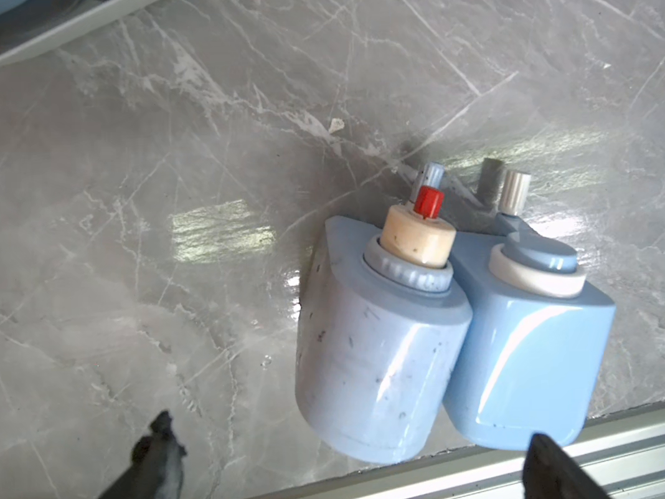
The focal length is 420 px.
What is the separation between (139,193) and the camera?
7.99 inches

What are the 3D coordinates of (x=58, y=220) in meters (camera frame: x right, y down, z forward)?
(-0.128, -0.014, 0.206)

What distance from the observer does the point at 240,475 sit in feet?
0.861

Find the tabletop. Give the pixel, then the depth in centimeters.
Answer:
[30, 241], 20.8 centimeters

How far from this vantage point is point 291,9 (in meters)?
0.179

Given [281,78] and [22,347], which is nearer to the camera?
[281,78]

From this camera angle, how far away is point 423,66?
189mm

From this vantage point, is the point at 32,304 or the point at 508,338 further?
the point at 32,304

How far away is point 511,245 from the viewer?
158mm

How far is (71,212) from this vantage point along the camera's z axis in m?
0.205

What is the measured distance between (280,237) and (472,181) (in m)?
0.101

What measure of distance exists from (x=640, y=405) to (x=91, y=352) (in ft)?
1.074

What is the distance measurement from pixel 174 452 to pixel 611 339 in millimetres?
253

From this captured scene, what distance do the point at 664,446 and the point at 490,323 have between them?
0.765 feet

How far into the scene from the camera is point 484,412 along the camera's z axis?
0.160 m

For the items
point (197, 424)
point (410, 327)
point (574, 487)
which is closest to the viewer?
point (574, 487)

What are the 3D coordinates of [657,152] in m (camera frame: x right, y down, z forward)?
(0.172, -0.048, 0.208)

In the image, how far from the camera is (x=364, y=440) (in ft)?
0.481
